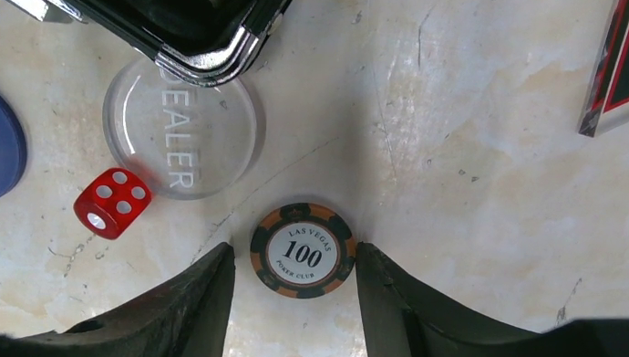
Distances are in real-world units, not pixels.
point 279,304 ↔ point 477,301 distance ... 0.081 m
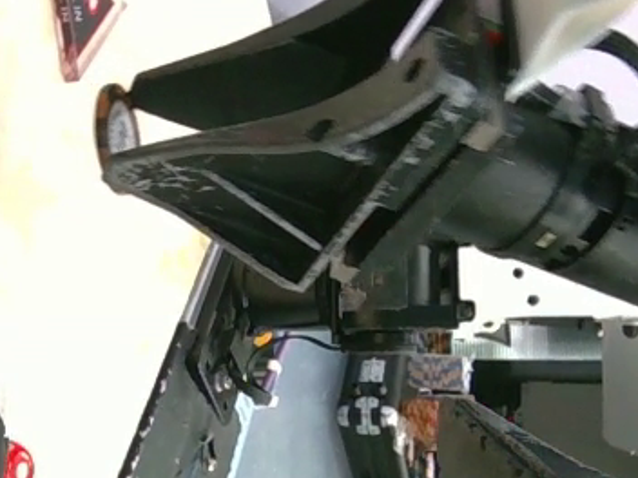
point 426,460 ↔ point 361,238 distance ... 0.683 m
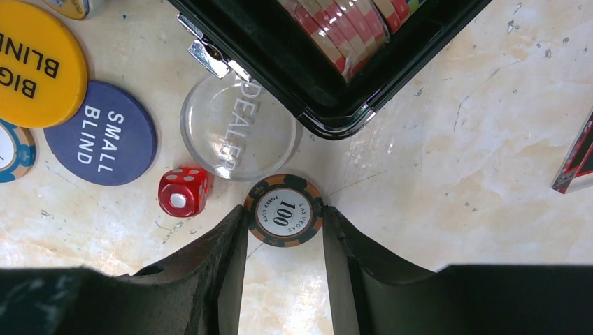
point 223,263 ↔ point 431,102 distance ... 0.109 m
